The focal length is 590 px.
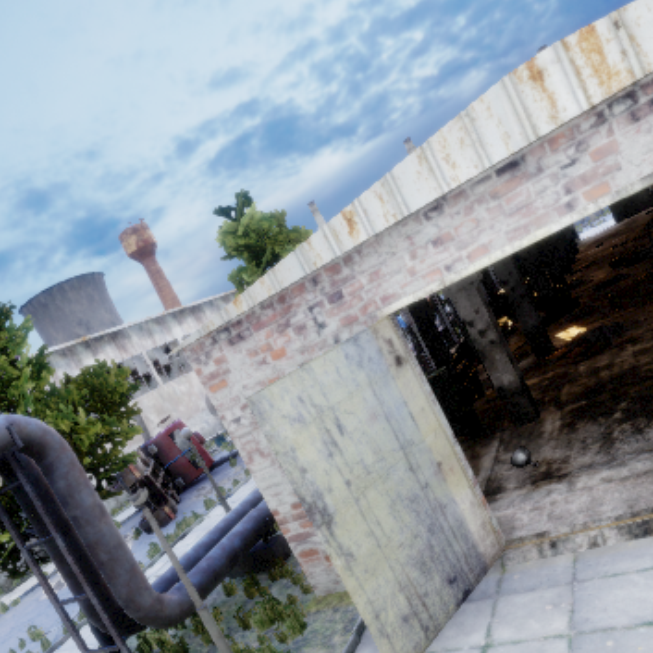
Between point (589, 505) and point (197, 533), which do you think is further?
point (197, 533)

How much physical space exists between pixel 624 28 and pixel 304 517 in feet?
25.3

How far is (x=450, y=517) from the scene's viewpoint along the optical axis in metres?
7.99

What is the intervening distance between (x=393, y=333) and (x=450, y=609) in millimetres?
3775

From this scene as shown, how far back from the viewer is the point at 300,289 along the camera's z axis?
8.95m

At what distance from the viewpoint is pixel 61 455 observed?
9.09 metres

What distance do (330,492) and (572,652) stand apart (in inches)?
121

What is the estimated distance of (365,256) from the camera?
334 inches

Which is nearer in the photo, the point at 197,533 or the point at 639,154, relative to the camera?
the point at 639,154

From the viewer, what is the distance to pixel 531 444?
12215 mm

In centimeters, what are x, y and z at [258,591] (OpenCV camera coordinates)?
(-137, 529, 1109)

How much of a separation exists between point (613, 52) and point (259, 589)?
32.8 feet

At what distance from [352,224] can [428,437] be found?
3.07 m

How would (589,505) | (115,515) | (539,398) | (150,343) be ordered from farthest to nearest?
(150,343) > (115,515) > (539,398) > (589,505)

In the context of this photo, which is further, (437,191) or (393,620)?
(437,191)

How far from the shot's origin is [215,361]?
9809 millimetres

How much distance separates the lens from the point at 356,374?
25.3 feet

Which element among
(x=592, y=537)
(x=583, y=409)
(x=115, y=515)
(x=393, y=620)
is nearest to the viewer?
(x=393, y=620)

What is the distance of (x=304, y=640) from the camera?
28.7 feet

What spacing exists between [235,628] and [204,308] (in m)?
38.6

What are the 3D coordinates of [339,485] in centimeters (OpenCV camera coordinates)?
(15, 194, 695)

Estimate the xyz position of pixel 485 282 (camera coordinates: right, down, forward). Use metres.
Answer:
(7.89, -1.98, 31.11)

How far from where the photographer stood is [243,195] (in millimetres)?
23384
